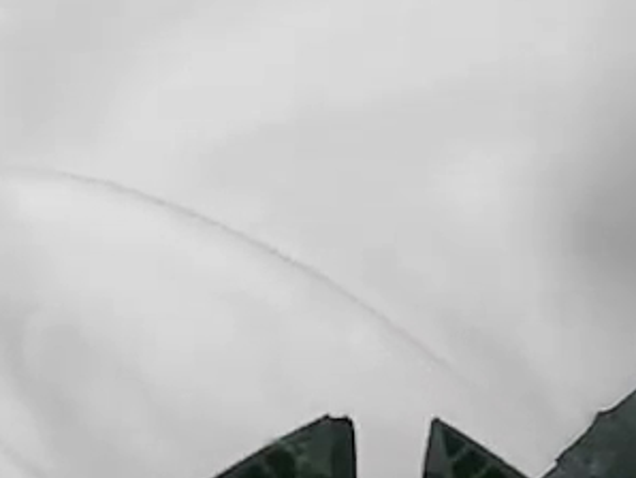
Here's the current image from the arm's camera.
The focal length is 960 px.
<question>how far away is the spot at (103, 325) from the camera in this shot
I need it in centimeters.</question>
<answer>Around 20.3 cm.</answer>
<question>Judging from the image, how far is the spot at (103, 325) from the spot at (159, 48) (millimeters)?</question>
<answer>59 mm</answer>
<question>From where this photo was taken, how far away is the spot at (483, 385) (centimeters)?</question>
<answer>That's 20.0 cm.</answer>
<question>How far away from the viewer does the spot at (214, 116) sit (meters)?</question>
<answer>About 0.185 m from the camera.</answer>
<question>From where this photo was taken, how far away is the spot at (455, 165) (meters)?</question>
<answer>It's roughly 0.183 m from the lens.</answer>
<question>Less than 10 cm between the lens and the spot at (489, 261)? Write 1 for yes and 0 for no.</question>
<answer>0</answer>
